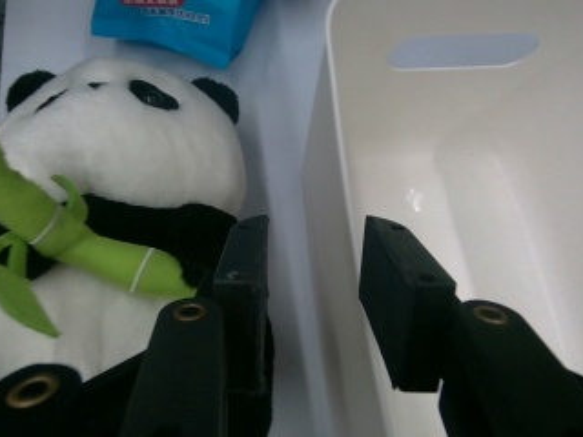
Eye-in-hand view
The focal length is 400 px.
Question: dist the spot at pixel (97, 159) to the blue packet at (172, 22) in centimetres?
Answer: 16.9

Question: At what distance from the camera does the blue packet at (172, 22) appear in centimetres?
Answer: 29.0

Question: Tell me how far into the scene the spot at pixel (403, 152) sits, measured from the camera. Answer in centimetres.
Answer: 28.6

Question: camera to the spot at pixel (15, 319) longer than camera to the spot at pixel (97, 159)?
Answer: Nope

